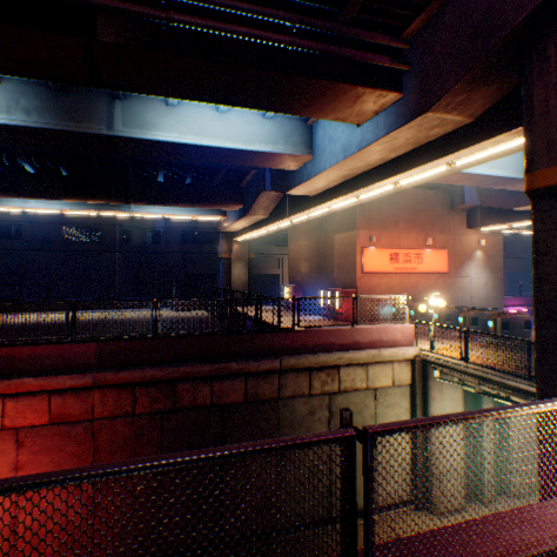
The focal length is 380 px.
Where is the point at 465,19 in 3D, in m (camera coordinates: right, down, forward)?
(3.84, -5.33, 7.53)

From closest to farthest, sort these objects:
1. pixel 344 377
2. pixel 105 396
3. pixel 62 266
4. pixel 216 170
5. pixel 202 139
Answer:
pixel 105 396
pixel 202 139
pixel 344 377
pixel 216 170
pixel 62 266

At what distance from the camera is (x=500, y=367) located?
1210 cm

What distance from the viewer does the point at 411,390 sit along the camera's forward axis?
51.0ft

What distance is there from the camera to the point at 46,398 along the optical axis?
36.8 ft

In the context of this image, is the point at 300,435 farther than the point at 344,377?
No

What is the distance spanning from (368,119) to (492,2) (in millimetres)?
4342

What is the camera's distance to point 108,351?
12.0 m

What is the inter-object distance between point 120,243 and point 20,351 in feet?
109

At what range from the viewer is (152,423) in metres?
12.3

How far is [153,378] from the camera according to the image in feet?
39.6

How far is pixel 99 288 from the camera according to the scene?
4137cm

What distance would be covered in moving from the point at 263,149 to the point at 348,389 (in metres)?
9.64

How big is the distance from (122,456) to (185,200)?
15.9 m

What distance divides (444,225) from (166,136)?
20.7 m

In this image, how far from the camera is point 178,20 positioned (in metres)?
7.26

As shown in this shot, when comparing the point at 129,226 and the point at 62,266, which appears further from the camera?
the point at 129,226

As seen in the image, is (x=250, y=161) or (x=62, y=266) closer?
(x=250, y=161)

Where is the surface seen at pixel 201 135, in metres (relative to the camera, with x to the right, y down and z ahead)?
(-2.76, -5.13, 13.12)

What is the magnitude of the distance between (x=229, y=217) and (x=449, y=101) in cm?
2200

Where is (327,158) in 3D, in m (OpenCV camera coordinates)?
(1.75, -4.37, 13.40)

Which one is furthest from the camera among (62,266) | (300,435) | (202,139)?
(62,266)

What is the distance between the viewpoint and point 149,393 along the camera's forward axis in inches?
480
